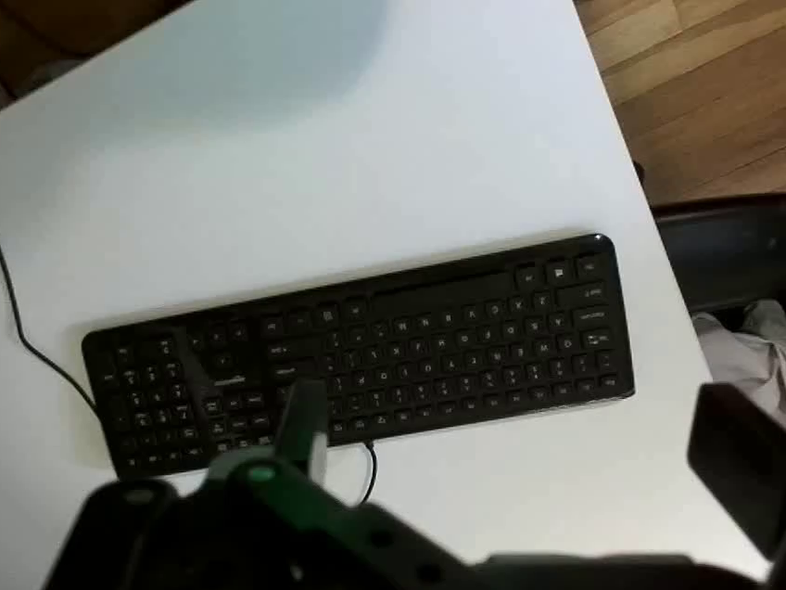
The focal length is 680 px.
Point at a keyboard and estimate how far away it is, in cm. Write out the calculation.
Position in the image: (476, 339)
Edge pixels: (100, 413), (623, 312)
Size in pixels = √((623 - 100)² + (413 - 312)²) = 533 px
True size ≈ 45.0 cm
Depth = focal length · true size / size in pixels = 680 · 45.0 / 533 = 57.4 cm
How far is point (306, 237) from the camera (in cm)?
56.1
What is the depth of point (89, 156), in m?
0.553
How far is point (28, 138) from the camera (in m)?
0.552
